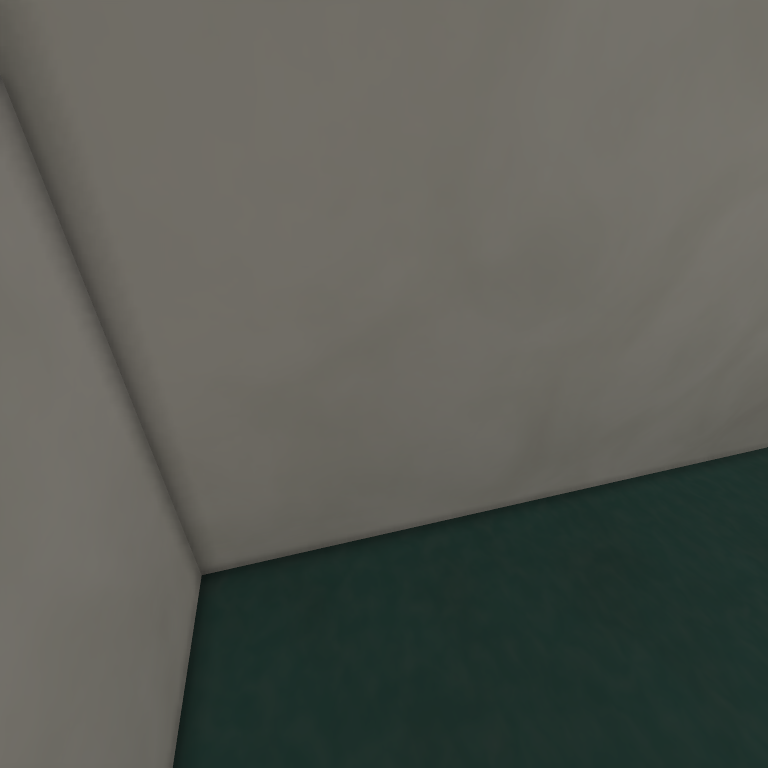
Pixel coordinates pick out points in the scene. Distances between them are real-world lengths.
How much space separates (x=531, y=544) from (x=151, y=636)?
814 mm

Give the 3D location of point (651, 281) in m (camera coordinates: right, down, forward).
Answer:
(0.490, -0.188, 0.580)

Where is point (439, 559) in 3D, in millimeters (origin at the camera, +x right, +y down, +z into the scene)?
(135, 427, 769)

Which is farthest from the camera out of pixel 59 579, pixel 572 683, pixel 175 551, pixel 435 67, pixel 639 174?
pixel 572 683

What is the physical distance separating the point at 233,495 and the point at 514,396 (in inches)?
22.60

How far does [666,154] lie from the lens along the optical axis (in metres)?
0.447

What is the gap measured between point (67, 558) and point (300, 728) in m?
0.488

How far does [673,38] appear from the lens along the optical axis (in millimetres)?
368

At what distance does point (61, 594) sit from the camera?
270mm

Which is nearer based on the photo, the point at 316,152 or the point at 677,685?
the point at 316,152

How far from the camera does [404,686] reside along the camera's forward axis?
1.872 feet

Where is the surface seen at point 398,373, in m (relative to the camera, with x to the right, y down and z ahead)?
(0.024, -0.017, 0.527)

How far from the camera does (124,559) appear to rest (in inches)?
14.75

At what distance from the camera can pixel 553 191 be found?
42.9 centimetres

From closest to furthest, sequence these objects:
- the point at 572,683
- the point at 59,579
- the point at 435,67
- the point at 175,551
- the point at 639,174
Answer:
the point at 59,579 < the point at 435,67 < the point at 639,174 < the point at 175,551 < the point at 572,683

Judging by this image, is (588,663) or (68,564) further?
(588,663)

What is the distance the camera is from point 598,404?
2.495 feet

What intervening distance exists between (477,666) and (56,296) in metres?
0.847

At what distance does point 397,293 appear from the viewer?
0.446 m

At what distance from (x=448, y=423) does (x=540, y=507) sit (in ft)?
1.735

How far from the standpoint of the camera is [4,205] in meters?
0.241

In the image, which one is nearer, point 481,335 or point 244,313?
point 244,313

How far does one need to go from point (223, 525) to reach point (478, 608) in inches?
22.26
